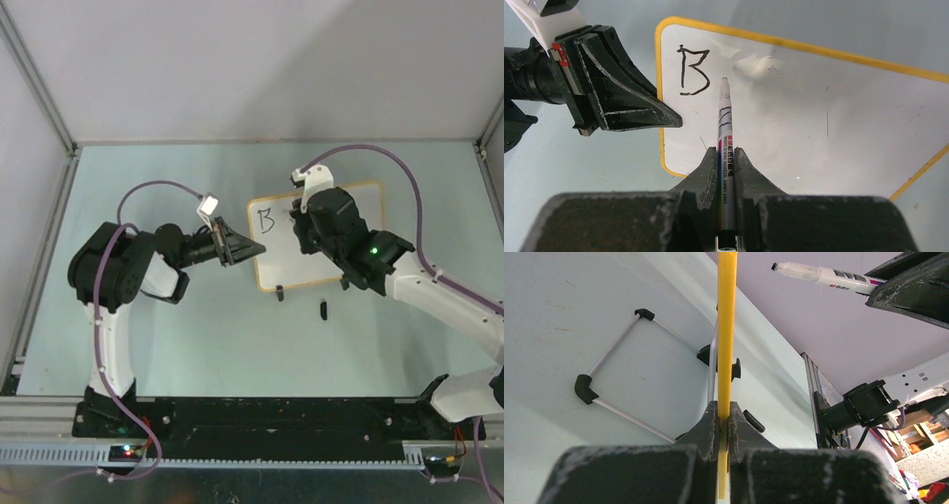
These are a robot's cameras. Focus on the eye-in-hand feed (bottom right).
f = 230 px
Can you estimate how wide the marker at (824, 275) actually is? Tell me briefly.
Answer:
It's about 10 mm across.
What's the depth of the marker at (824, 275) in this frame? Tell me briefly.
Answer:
Roughly 144 mm from the viewpoint.
